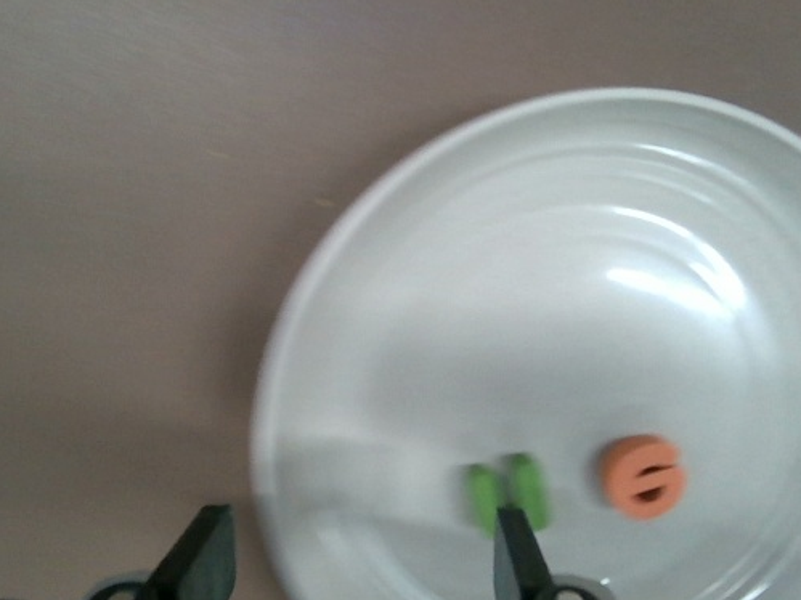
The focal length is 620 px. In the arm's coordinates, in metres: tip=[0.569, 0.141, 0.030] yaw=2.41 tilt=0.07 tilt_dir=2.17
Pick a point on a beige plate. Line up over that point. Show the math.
Beige plate: pixel (373, 308)
Where the gripper would land: (366, 495)
Error right in the image ~ 0.003 m
Error up in the image ~ 0.058 m
Image right, in the arm's axes = (cos(yaw), sin(yaw)) = (cos(2.41), sin(2.41)) = (-0.744, 0.668)
Image up, in the arm's axes = (-sin(yaw), cos(yaw)) = (-0.668, -0.744)
Move = error right * image right + error up * image up = 0.003 * (-0.744, 0.668) + 0.058 * (-0.668, -0.744) = (-0.041, -0.041) m
Target = tip + move = (0.569, 0.141) + (-0.041, -0.041) = (0.528, 0.100) m
Length of the move = sqrt((-0.041)**2 + (-0.041)**2) = 0.058 m
Lined up before the move (within 0.02 m)? 0.058 >= 0.02, so no
